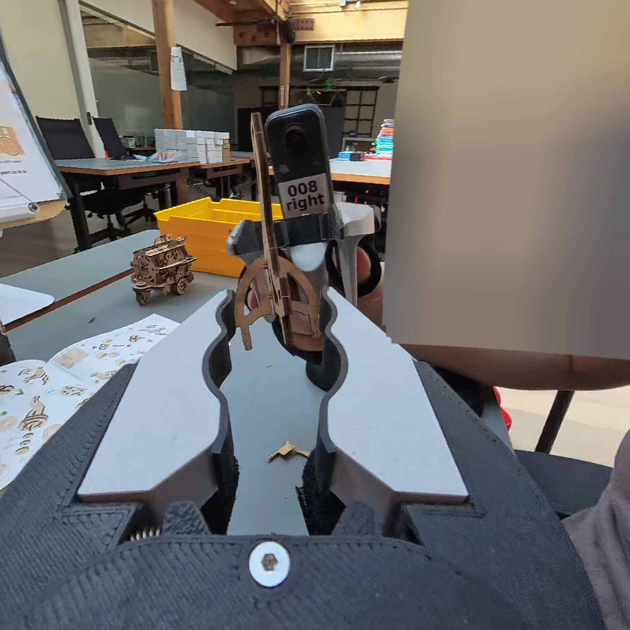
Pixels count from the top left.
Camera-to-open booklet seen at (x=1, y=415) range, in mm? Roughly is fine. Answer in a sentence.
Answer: Along the camera's viewing axis, the open booklet seen at (x=1, y=415) is 266 mm out.
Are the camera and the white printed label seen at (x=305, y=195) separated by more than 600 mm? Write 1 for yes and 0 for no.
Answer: 0
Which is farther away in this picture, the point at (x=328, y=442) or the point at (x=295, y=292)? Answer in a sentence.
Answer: Between the point at (x=295, y=292) and the point at (x=328, y=442), the one that lies farther from the camera is the point at (x=295, y=292).
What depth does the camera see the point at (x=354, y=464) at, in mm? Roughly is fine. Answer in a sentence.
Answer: The point at (x=354, y=464) is at a depth of 68 mm.
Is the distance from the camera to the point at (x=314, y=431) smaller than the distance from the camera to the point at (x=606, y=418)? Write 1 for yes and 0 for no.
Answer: 1
